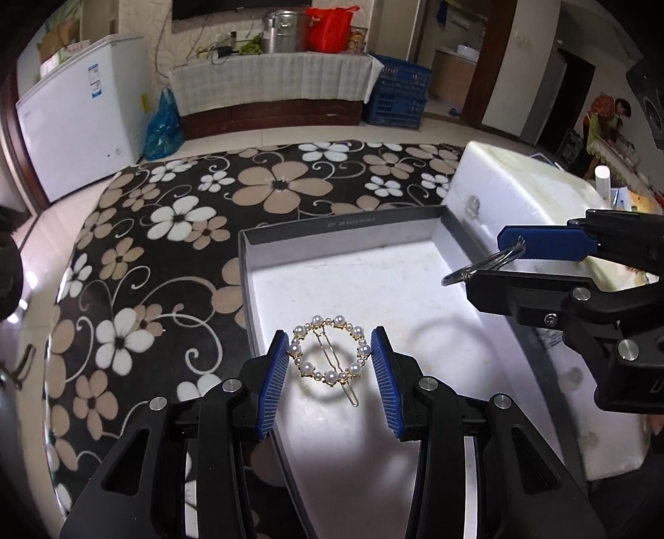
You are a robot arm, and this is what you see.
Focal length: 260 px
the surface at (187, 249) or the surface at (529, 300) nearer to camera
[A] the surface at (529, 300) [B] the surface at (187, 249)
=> [A]
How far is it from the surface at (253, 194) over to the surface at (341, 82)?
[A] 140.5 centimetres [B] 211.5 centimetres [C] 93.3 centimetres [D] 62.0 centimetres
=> [A]
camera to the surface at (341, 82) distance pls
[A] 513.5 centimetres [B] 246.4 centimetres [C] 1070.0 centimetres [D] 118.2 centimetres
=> [D]
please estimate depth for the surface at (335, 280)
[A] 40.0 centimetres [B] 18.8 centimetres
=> [B]
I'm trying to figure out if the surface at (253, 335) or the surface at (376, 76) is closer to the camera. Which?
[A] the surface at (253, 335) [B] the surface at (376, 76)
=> [A]
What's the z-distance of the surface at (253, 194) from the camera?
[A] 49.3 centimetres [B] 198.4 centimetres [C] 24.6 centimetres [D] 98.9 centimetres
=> [C]
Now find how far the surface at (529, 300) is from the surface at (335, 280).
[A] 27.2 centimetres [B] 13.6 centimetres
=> [B]
